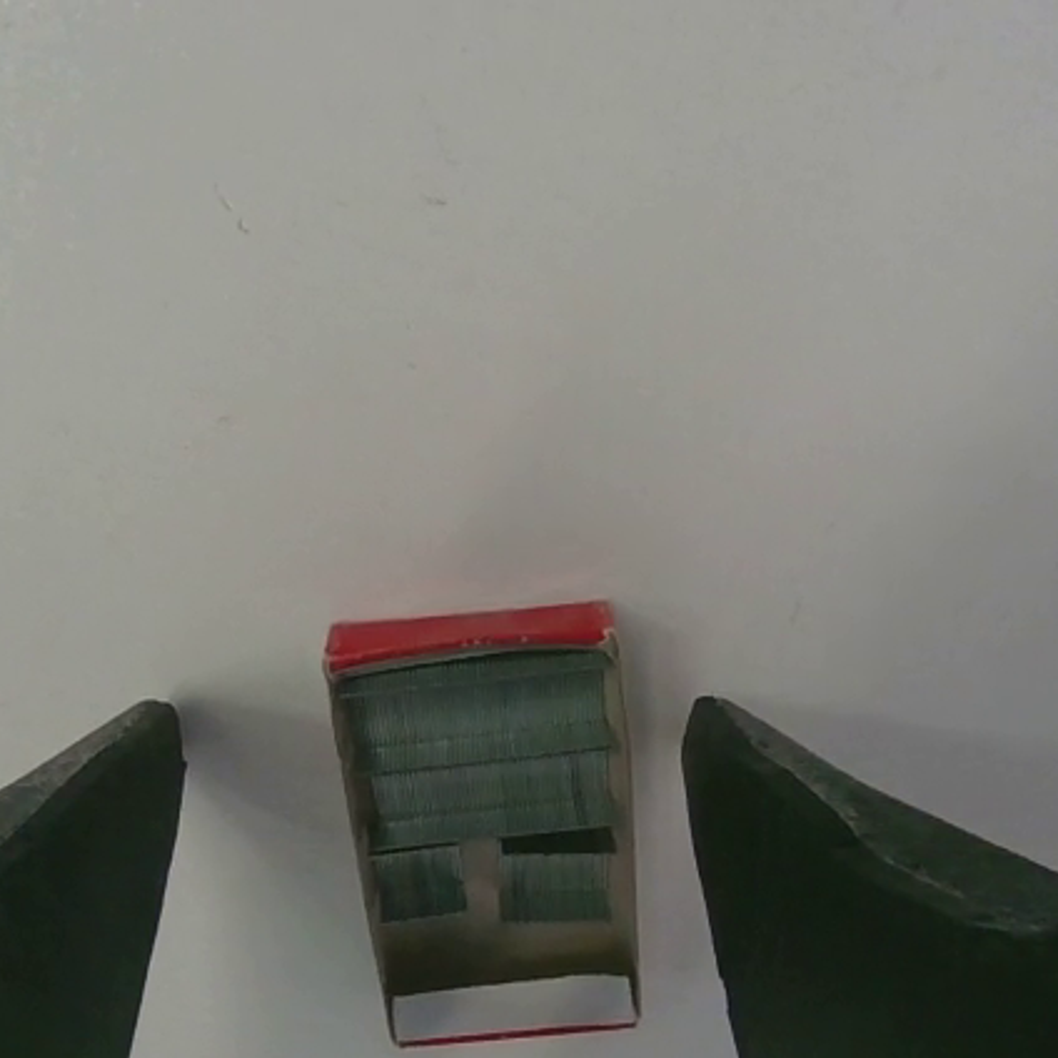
0.7 inches: is the box at pixel (475, 697) wider than that? Answer: yes
Estimate the distance from the camera to the box at pixel (475, 697). I need it in inches. Answer: Around 5.5 inches.
